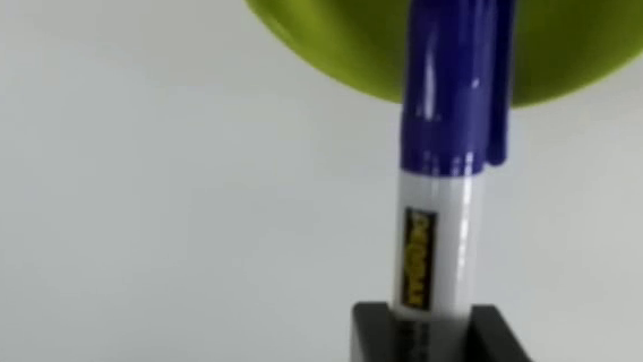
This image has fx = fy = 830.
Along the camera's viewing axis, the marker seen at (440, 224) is 15.1 centimeters out.
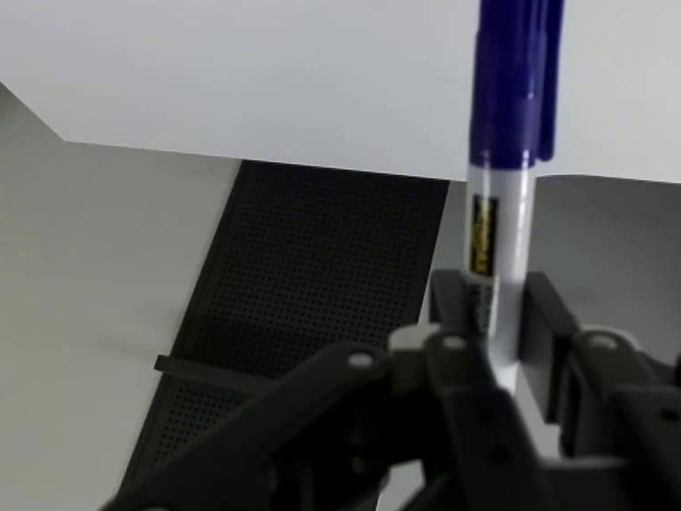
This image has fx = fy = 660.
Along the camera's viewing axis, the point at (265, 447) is 9.9 centimeters out.
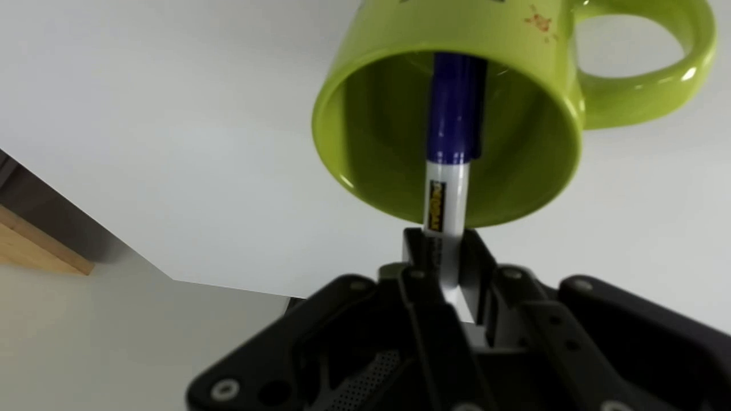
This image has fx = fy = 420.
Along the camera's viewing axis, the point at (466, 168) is 14.8 centimeters out.
